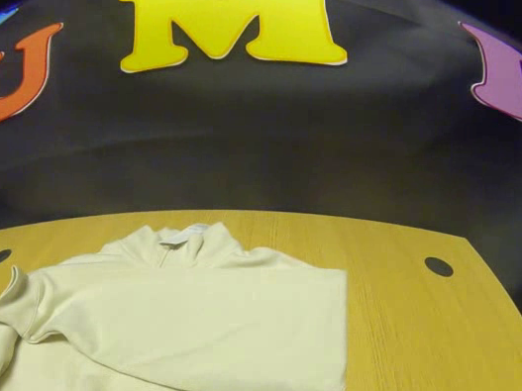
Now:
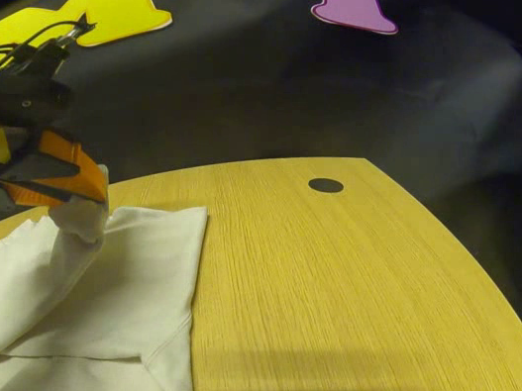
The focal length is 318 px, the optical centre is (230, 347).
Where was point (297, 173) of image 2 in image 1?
[414, 247]
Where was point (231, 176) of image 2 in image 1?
[356, 235]
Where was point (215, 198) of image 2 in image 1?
[347, 258]
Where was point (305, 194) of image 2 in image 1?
[422, 273]
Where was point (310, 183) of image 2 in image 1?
[425, 261]
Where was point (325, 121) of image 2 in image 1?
[444, 198]
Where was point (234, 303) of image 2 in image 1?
[376, 375]
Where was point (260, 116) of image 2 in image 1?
[392, 181]
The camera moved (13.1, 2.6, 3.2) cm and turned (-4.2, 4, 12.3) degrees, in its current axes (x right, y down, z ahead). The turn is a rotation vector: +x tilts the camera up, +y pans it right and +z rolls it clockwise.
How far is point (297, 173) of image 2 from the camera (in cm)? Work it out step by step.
Same point in image 1: (414, 247)
Lens distortion: too large to triangulate
Depth ≈ 45.8 cm
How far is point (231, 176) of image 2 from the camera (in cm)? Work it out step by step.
Same point in image 1: (356, 235)
Lens distortion: too large to triangulate
Depth ≈ 46.7 cm
